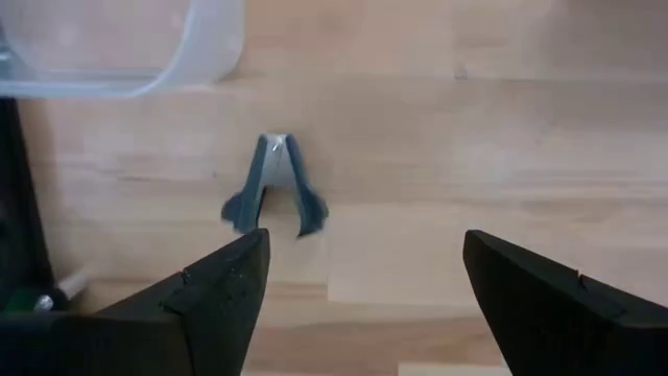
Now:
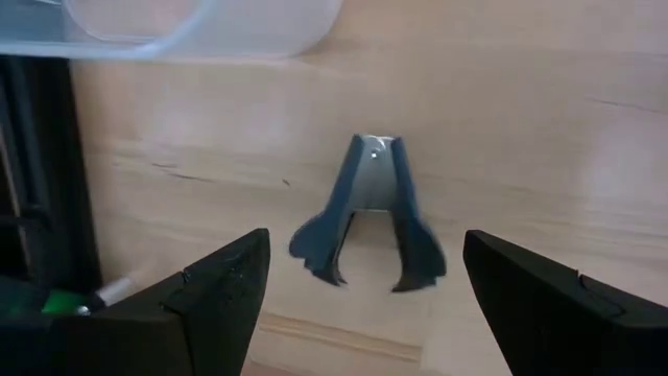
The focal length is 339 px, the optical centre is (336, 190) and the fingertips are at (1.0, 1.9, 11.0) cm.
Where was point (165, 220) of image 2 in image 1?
[113, 218]
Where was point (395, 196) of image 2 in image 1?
[291, 174]
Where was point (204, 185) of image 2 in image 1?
[146, 184]
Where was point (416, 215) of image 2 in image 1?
[307, 184]
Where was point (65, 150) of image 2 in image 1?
[14, 167]
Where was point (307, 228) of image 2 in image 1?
[233, 201]
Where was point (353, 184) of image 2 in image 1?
[262, 169]
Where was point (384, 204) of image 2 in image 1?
[285, 179]
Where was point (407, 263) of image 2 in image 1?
[303, 217]
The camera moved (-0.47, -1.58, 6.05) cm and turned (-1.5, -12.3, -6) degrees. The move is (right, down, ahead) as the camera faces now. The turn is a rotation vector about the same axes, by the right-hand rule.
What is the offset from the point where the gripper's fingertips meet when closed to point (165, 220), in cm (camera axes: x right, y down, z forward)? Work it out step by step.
In image 1: (113, 218)
Lens distortion: small
With the camera's turn undone = (113, 218) rotated by (1.5, 12.3, 6) degrees = (205, 189)
Shift in x = 205 - 165 = 40 px
Pixels from centre = 205 - 336 = -131 px
Depth = (focal length · move right - pixels from centre · move ahead) / shift = (339 · (-0.47) - (-131) · 6.05) / 40 = (-159.33 - (-792.55)) / 40 = 633.22 / 40 = 15.8 cm
Right of the camera = (x - centre x) · depth / focal length = (165 - 336) · 15.8 / 339 = -8.0 cm
Down from the camera = (y - centre y) · depth / focal length = (220 - 190) · 15.8 / 339 = 1.4 cm
From the fingertips = (right, down, depth) - fingertips = (-8.0, 1.4, 15.8) - (1.0, 1.9, 11.0) = (-9.0, -0.5, 4.8) cm
Between the fingers? no
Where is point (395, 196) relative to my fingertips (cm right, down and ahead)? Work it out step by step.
In image 1: (291, 174)
Lens distortion: small
With the camera's turn undone = (291, 174) rotated by (1.5, 12.3, 6) degrees = (366, 164)
Shift in y = 164 - 196 = -32 px
Pixels from centre = 164 - 190 = -26 px
Depth = (focal length · move down - pixels from centre · move ahead) / shift = (339 · (-1.58) - (-26) · 6.05) / (-32) = (-535.62 - (-157.3)) / (-32) = -378.32 / (-32) = 11.8 cm
Right of the camera = (x - centre x) · depth / focal length = (395 - 336) · 11.8 / 339 = 2.1 cm
Down from the camera = (y - centre y) · depth / focal length = (196 - 190) · 11.8 / 339 = 0.2 cm
From the fingertips = (right, down, depth) - fingertips = (2.1, 0.2, 11.8) - (1.0, 1.9, 11.0) = (1.1, -1.7, 0.8) cm
Between the fingers? maybe
